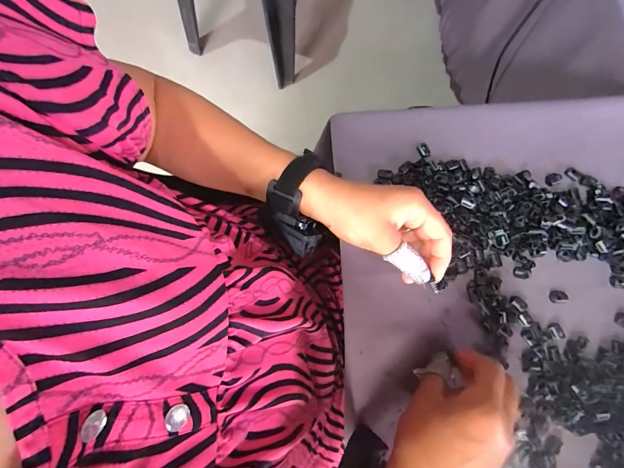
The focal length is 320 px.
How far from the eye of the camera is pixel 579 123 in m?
0.36

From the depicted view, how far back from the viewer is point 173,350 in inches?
6.86

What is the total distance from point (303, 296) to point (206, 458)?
0.18 m

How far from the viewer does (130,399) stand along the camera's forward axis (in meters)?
0.16

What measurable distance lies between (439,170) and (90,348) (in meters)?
0.33

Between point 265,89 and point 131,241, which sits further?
point 265,89

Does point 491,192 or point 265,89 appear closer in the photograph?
point 491,192

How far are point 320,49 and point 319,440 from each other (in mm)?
1054

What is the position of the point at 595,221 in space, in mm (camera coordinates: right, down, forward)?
(305, -13, 339)

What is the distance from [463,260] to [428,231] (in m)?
0.09

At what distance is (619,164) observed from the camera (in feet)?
1.19

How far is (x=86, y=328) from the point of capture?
148 mm

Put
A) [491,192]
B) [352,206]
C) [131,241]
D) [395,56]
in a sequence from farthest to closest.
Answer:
[395,56], [491,192], [352,206], [131,241]

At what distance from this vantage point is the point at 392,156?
1.158 ft

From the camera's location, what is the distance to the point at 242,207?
0.43 meters

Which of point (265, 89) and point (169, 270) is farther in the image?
point (265, 89)

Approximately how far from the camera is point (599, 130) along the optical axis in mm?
360

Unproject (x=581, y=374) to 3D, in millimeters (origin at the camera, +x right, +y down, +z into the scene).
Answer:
(267, 139, 312)

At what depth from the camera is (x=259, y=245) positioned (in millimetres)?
345

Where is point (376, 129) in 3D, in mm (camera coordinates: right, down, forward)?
(72, -117, 352)

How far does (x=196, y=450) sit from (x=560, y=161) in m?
0.44

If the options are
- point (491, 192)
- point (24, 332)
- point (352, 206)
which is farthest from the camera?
point (491, 192)

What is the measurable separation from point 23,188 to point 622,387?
1.619 feet
